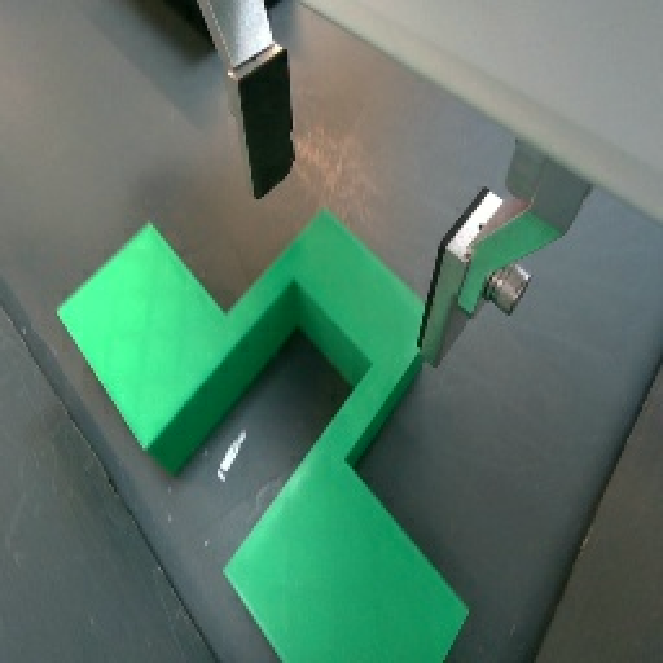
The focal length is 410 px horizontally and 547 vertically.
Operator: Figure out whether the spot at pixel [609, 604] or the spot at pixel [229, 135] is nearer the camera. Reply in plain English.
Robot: Of the spot at pixel [229, 135] and the spot at pixel [609, 604], nearest the camera position is the spot at pixel [609, 604].
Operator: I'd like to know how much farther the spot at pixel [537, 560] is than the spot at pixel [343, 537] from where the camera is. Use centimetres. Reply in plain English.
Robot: The camera's distance to the spot at pixel [537, 560] is greater than its distance to the spot at pixel [343, 537] by 2.4 centimeters.
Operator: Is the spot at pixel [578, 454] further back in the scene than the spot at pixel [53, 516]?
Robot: yes
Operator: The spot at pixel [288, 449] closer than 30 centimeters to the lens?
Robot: yes
